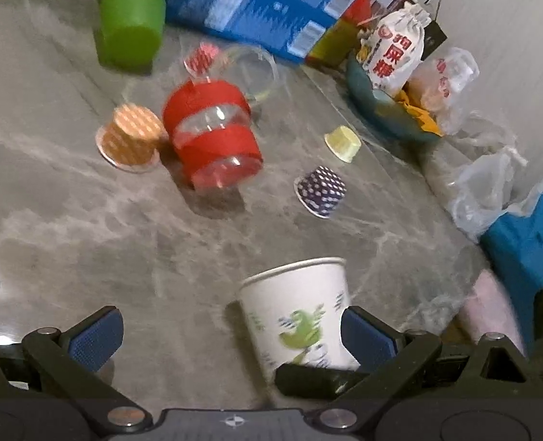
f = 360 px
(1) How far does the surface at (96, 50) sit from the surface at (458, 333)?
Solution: 78.5 centimetres
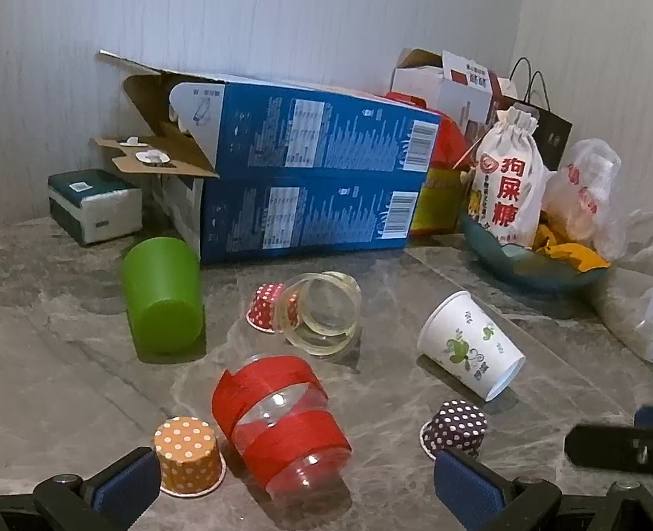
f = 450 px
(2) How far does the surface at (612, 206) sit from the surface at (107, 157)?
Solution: 72.3 centimetres
